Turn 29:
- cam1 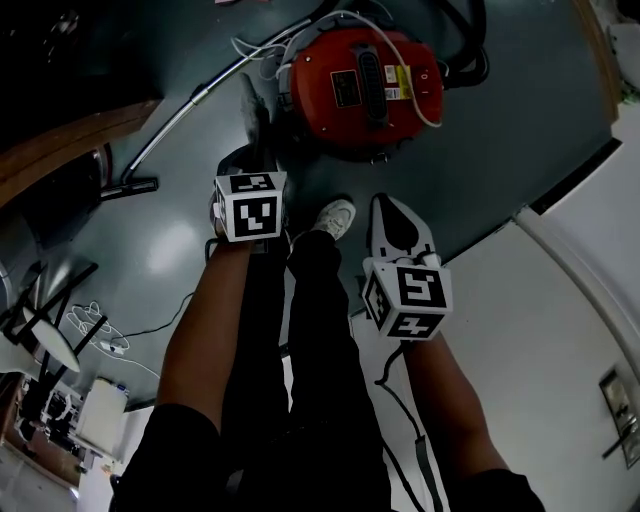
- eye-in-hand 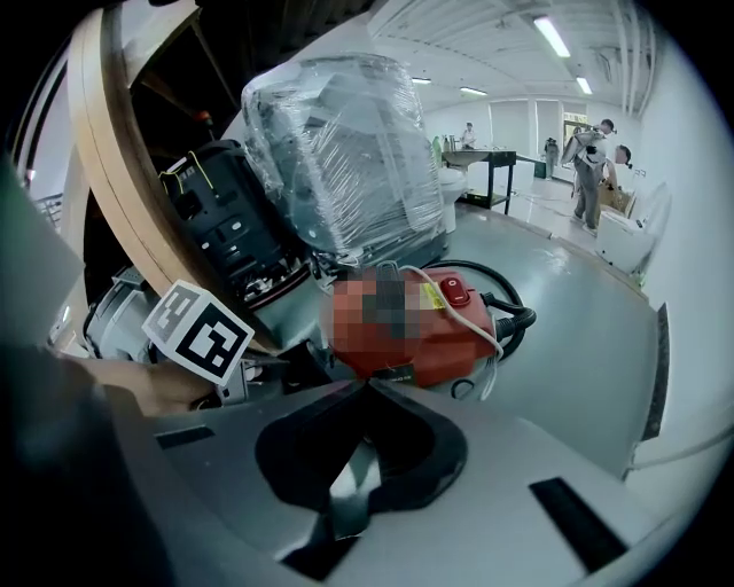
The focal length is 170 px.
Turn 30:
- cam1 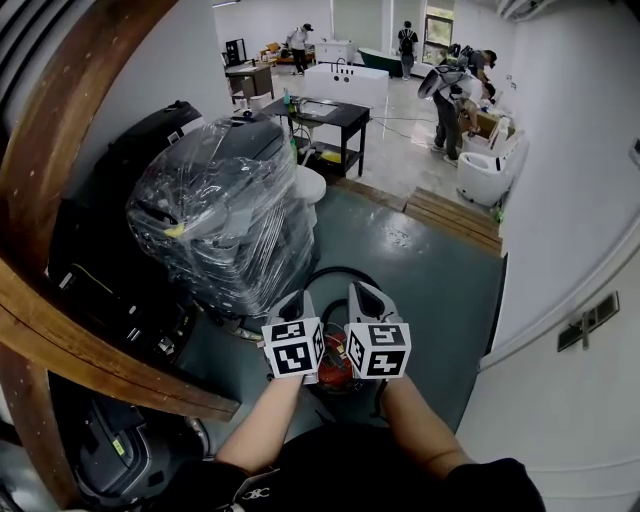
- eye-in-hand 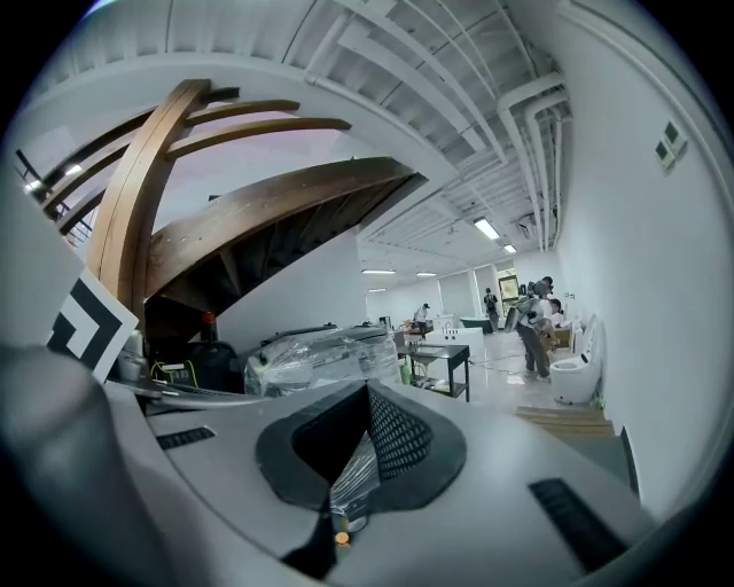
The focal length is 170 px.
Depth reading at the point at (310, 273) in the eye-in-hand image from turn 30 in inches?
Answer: 78 in.
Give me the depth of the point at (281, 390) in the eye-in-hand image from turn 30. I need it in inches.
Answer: 21 in.
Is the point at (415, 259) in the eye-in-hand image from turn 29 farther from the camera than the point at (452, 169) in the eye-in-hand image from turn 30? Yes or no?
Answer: No.
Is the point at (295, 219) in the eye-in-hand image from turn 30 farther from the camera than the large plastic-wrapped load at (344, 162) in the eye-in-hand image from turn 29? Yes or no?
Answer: Yes.
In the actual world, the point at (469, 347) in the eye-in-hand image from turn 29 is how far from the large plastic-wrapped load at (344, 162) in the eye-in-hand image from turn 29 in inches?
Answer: 24 in.
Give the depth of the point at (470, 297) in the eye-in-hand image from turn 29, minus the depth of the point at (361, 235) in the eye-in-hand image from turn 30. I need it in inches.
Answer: -93 in.
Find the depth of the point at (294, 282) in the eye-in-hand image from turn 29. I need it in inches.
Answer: 45 in.
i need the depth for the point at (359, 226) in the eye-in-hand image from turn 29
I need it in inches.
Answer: 25 in.
